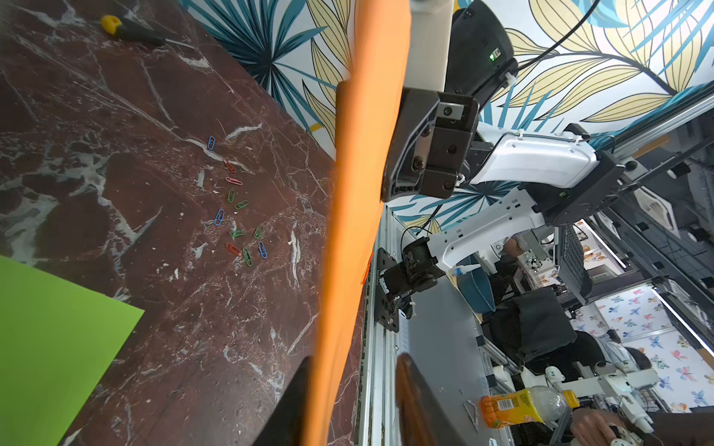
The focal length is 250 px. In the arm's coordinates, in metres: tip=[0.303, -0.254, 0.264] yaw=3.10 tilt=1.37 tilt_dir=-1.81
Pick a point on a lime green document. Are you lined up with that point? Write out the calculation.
Lime green document: pixel (65, 329)
Spot straight below the gripper: (347, 366)
Gap right in the image ≈ -0.101 m
Gap up in the image ≈ 0.062 m
Image right, in the arm's axes = (cos(yaw), sin(yaw)) = (cos(3.10), sin(3.10)) = (-0.999, 0.042)
Image up, in the arm's axes = (-sin(yaw), cos(yaw)) = (-0.042, -0.999)
Move = gap right × image right + gap up × image up = -0.101 × (-0.999, 0.042) + 0.062 × (-0.042, -0.999) = (0.098, -0.066) m
Goal = tip + move = (0.303, -0.254) + (0.098, -0.066) = (0.401, -0.320) m
Length of the move = √(0.098² + (-0.066)²) = 0.118 m
Lined up (within 0.02 m)? 0.118 ≥ 0.02, so no
